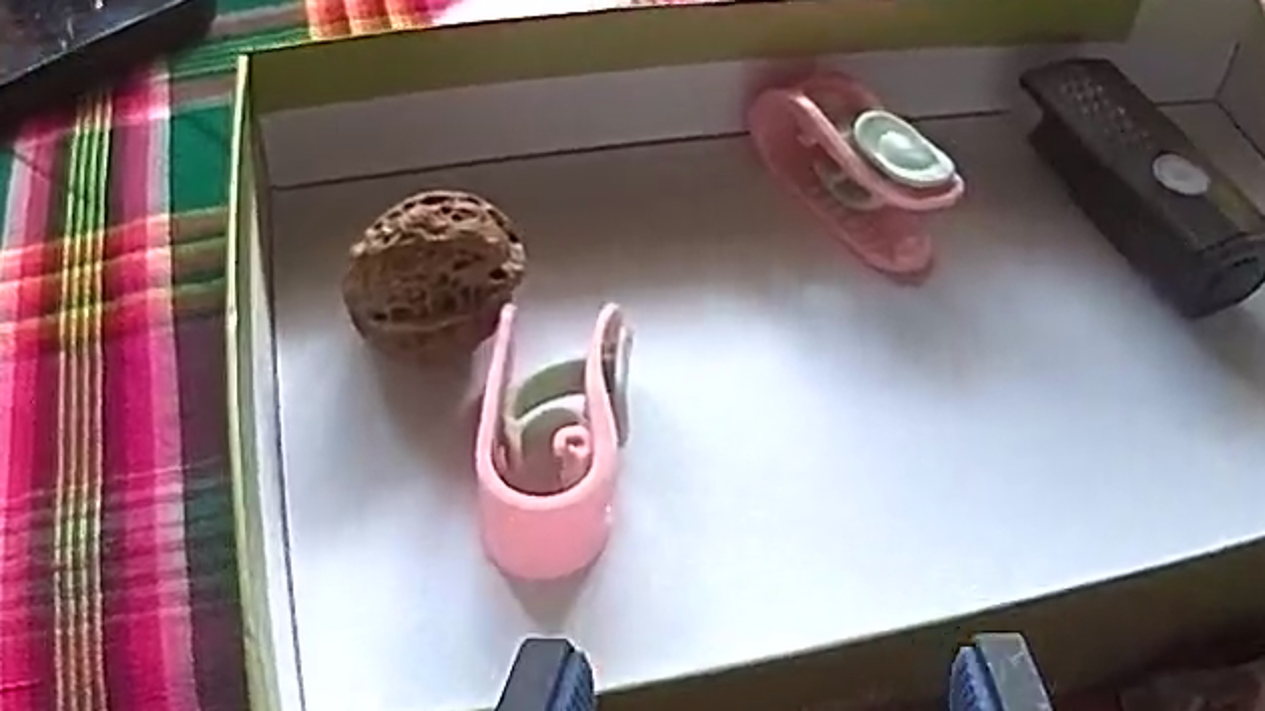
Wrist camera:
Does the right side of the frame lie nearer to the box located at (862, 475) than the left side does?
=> yes
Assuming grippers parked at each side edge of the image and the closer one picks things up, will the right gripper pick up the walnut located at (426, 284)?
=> no
